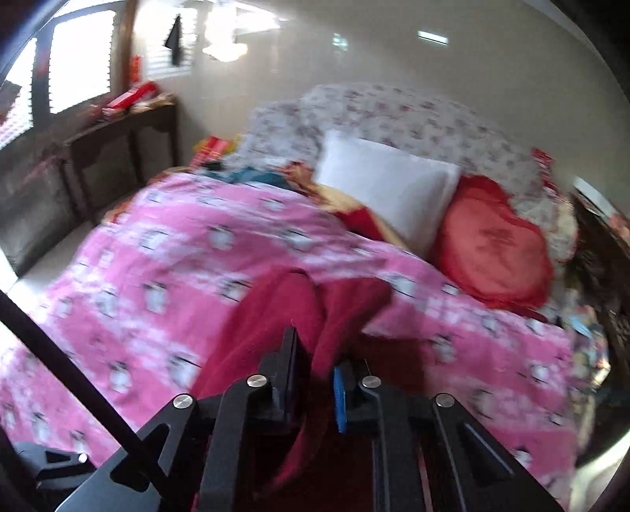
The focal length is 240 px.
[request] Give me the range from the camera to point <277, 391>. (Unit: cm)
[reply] 7.2 centimetres
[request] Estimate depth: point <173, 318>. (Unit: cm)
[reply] 27.0 centimetres
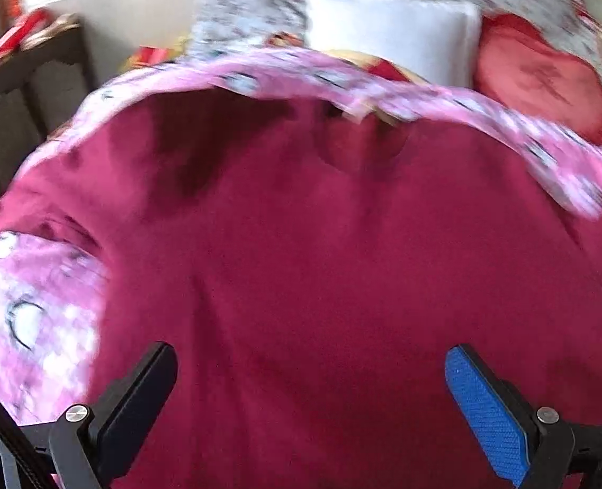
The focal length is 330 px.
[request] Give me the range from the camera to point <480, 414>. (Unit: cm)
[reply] 7.8 centimetres
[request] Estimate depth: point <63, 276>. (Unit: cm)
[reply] 23.8 centimetres
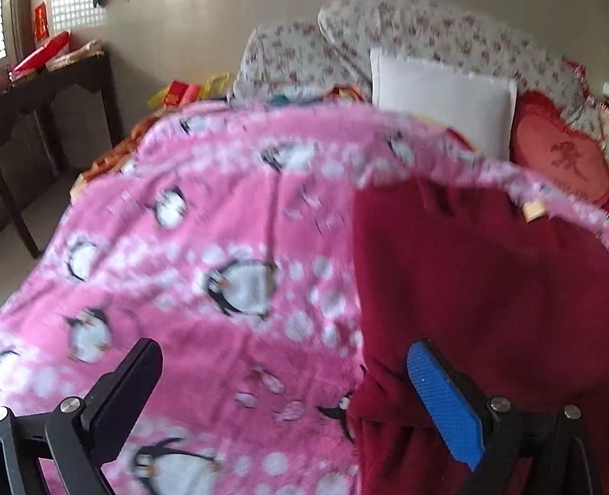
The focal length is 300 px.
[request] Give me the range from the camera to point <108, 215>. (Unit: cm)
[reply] 24.7 centimetres
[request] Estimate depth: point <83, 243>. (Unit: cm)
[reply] 24.0 centimetres
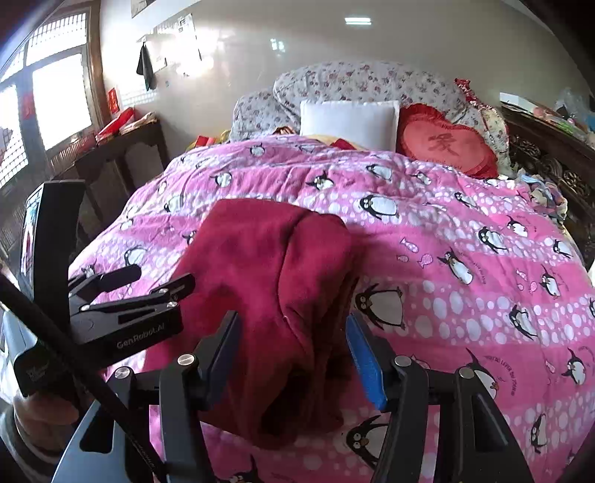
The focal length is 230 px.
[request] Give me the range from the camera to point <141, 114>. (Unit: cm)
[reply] 141.8 centimetres
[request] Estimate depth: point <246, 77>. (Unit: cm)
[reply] 106.5 centimetres
